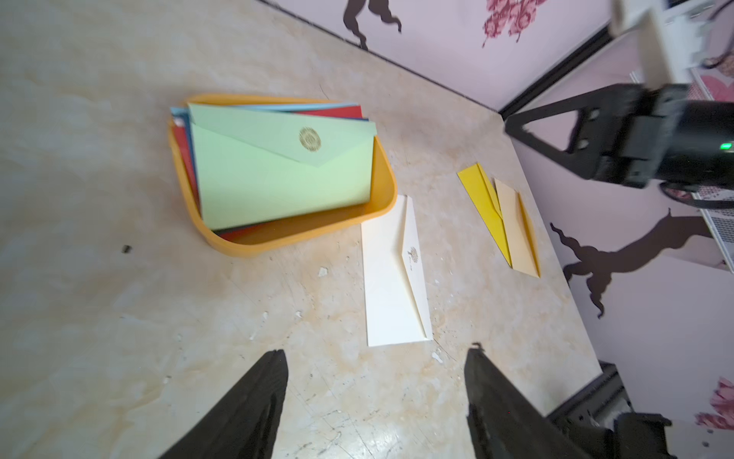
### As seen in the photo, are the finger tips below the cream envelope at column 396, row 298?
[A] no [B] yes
[B] yes

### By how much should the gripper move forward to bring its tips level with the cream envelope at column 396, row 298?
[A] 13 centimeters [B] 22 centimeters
[B] 22 centimeters

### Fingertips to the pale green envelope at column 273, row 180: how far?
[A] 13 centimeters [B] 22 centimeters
[B] 22 centimeters

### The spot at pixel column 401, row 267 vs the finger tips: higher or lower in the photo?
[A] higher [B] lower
[A] higher

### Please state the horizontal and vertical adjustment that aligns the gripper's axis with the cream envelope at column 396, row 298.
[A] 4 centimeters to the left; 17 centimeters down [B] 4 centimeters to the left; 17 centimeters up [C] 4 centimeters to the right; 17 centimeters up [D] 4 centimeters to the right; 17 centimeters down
[D] 4 centimeters to the right; 17 centimeters down

